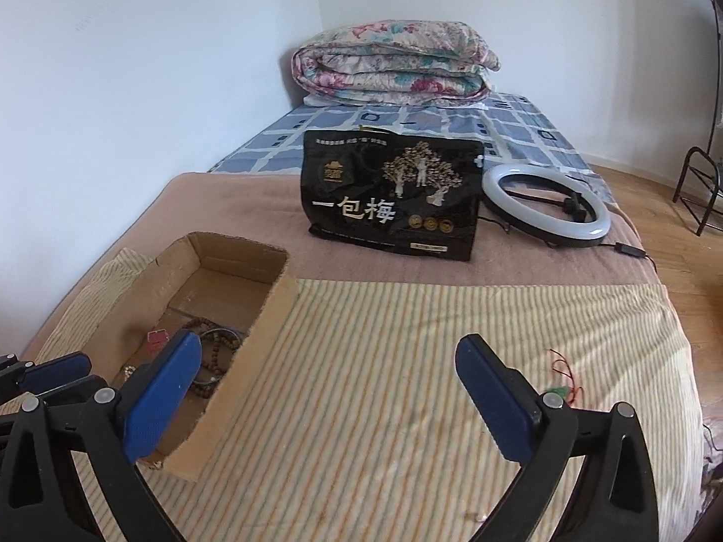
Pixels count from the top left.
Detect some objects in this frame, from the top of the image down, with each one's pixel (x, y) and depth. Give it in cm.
folded floral quilt: [438, 64], 86.6 cm
black snack bag: [407, 194], 36.7 cm
white ring light: [546, 227], 34.7 cm
brown cardboard box: [244, 286], 37.3 cm
small red object: [157, 339], 25.8 cm

